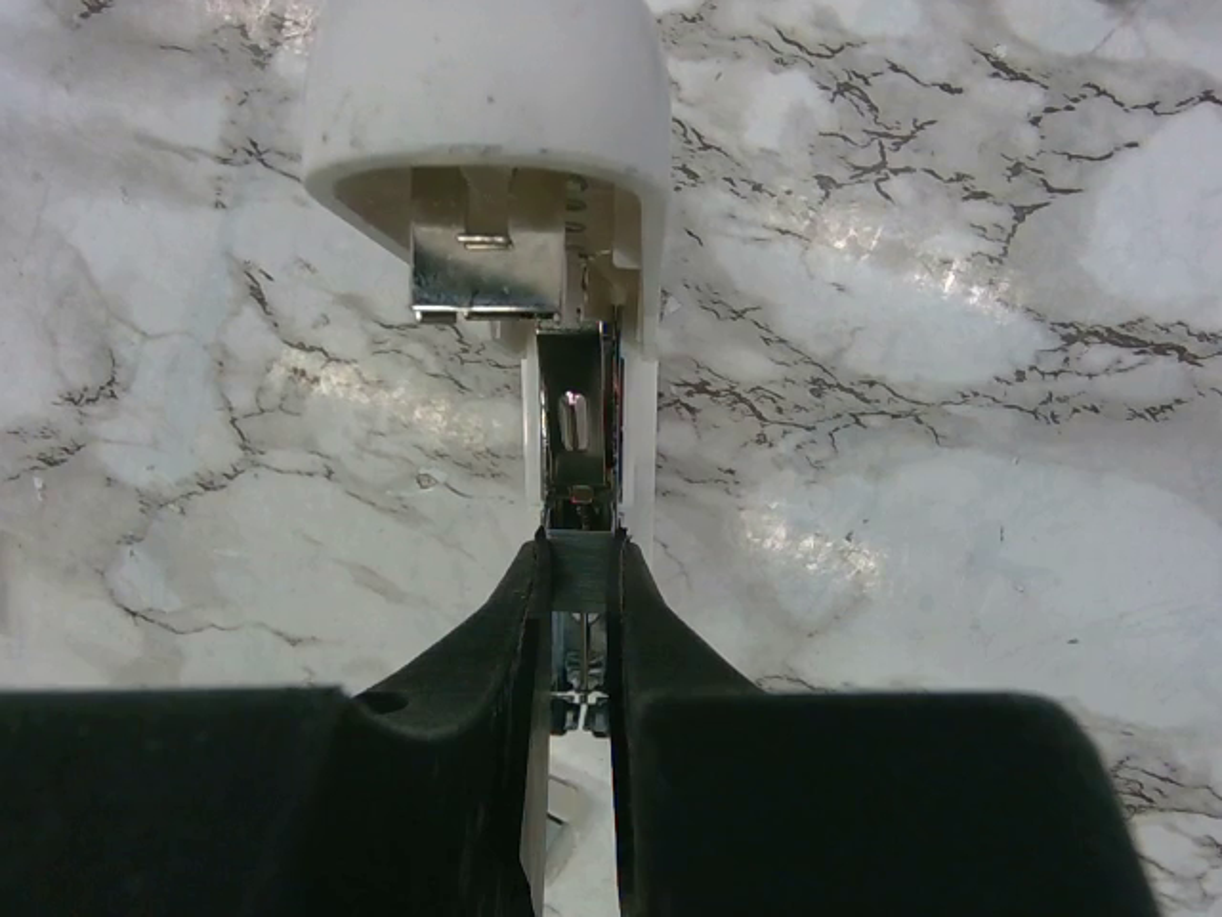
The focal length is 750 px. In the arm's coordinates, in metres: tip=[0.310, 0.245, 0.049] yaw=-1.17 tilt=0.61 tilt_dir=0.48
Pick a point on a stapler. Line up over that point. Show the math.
Stapler: at (487, 115)
Spot straight below the gripper: (585, 561)
Offset right in the image ~ 0.003 m
Offset up in the image ~ 0.067 m
Image right, in the arm's axes = (cos(yaw), sin(yaw)) = (cos(-1.17), sin(-1.17)) = (0.390, -0.921)
Image up, in the arm's axes = (-sin(yaw), cos(yaw)) = (0.921, 0.390)
Move = offset right * image right + offset up * image up = 0.003 * (0.390, -0.921) + 0.067 * (0.921, 0.390) = (0.063, 0.023) m
Target = tip + move = (0.310, 0.245) + (0.063, 0.023) = (0.373, 0.268) m
Distance to move = sqrt(0.063**2 + 0.023**2) = 0.067 m
Already lined up (within 0.02 m)? 0.067 >= 0.02, so no
